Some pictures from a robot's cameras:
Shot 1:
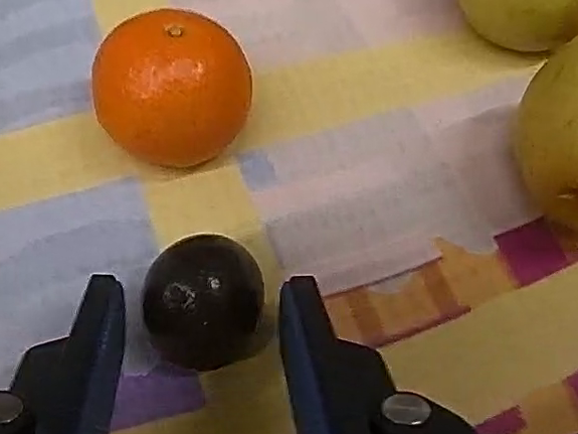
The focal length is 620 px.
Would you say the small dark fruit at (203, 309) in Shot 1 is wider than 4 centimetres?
no
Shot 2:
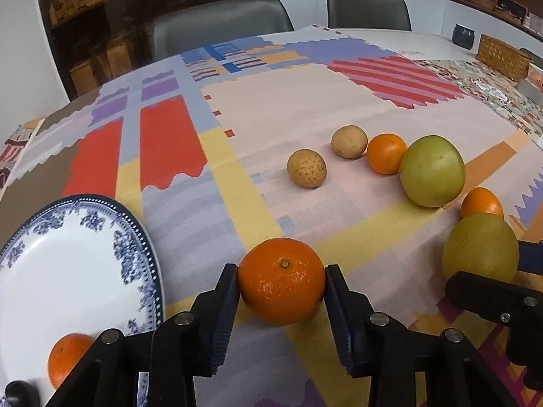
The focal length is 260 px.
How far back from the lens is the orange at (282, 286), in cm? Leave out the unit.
10.0
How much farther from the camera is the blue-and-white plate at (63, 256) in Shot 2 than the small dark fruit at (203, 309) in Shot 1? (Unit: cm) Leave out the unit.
2.6
